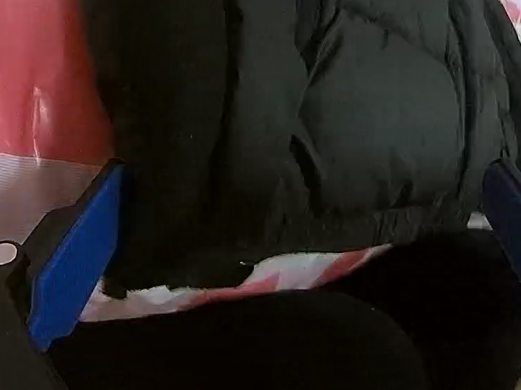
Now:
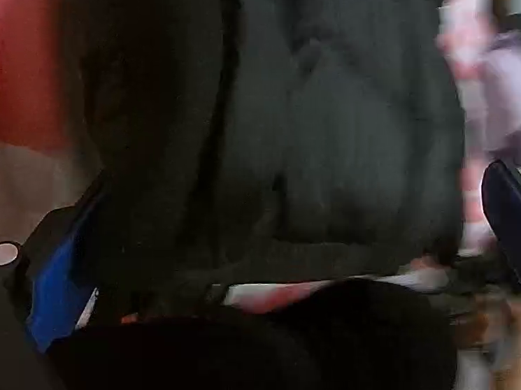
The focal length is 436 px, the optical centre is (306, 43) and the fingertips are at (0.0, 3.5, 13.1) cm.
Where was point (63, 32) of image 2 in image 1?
[89, 52]
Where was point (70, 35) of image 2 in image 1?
[93, 56]
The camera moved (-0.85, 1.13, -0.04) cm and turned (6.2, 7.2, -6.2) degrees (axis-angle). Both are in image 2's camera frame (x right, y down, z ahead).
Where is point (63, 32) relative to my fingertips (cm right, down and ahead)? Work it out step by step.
Same point in image 1: (89, 52)
Lens distortion: too large to triangulate
Depth by eye ≈ 14.6 cm
Right of the camera ≈ -9.2 cm
Down from the camera ≈ -0.4 cm
From the fingertips = (right, down, depth) - fingertips = (-9.2, -0.4, 14.6) - (0.0, 3.5, 13.1) = (-9.2, -3.9, 1.5) cm
Is that point where the fingertips would close? no
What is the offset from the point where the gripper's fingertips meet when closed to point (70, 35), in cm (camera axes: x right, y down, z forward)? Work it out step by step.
Same point in image 1: (93, 56)
Lens distortion: too large to triangulate
Depth by eye ≈ 14.8 cm
Right of the camera ≈ -8.9 cm
Down from the camera ≈ -0.3 cm
From the fingertips = (right, down, depth) - fingertips = (-8.9, -0.3, 14.8) - (0.0, 3.5, 13.1) = (-8.9, -3.8, 1.7) cm
Is that point where the fingertips would close? no
